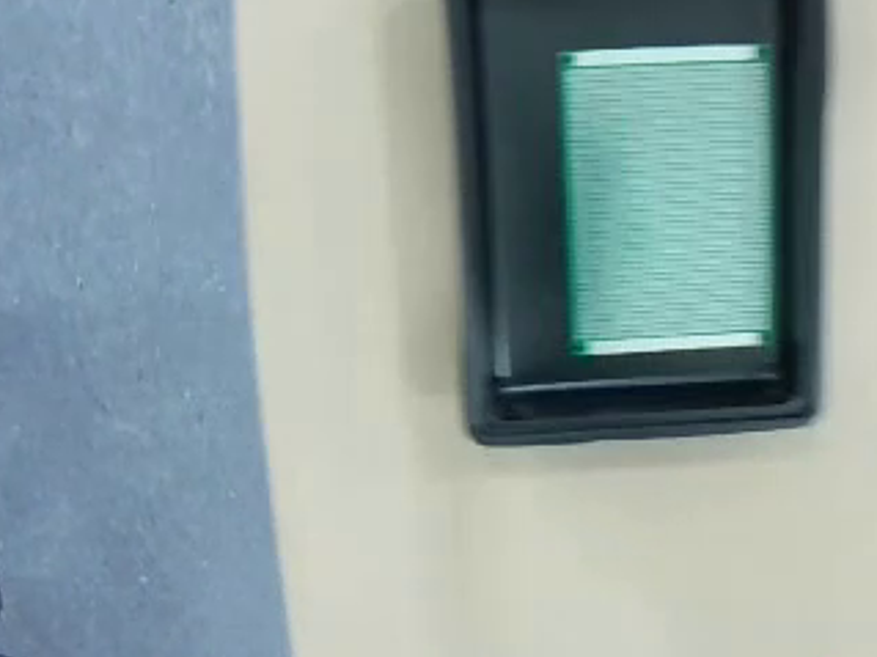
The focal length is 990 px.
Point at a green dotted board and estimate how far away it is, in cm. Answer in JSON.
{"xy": [663, 125], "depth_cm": 36.8}
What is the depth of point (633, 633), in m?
0.436
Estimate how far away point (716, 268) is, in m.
0.386
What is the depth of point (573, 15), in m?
0.355
